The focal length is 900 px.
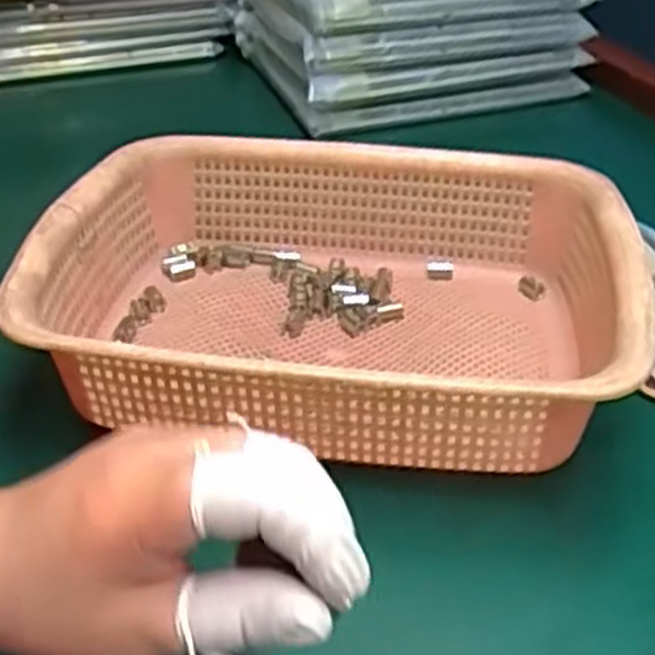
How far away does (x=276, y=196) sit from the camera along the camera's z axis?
55.4 cm

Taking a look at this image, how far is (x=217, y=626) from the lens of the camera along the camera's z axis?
0.819 ft

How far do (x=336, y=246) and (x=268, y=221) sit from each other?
0.149 ft

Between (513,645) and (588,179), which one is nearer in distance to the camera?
(513,645)

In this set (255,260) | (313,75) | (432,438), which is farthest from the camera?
(313,75)

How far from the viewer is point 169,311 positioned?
51.4cm

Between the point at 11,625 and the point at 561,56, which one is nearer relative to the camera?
the point at 11,625

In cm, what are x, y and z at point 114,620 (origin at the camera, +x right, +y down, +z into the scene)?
(-5.8, 8.0, 24.9)

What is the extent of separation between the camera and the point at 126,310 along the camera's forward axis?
0.50 metres

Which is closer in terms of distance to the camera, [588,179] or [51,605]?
[51,605]

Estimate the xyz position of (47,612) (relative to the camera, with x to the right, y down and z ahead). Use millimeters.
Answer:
(-77, 78, 252)

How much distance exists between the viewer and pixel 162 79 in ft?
2.85

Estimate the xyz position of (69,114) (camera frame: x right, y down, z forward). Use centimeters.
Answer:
(-24.3, -20.1, 84.6)

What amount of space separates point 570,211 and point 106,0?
0.49 m

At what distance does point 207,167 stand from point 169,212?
0.124 feet

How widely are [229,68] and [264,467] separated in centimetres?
70.2

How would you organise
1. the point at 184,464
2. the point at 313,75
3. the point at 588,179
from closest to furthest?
the point at 184,464 < the point at 588,179 < the point at 313,75

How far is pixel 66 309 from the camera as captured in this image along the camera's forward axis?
446 mm

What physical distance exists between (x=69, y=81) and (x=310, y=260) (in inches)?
16.11

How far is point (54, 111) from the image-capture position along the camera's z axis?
33.10 inches

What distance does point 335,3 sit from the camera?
68.0cm

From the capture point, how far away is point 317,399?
15.01 inches

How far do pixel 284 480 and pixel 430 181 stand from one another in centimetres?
32.8
